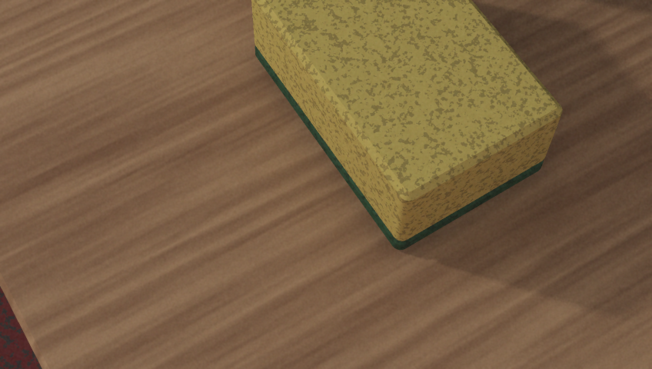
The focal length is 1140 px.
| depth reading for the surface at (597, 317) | 36 cm |
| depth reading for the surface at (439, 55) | 36 cm |
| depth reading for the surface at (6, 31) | 40 cm |
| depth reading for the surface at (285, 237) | 37 cm |
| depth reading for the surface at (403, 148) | 34 cm |
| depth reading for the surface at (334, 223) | 37 cm |
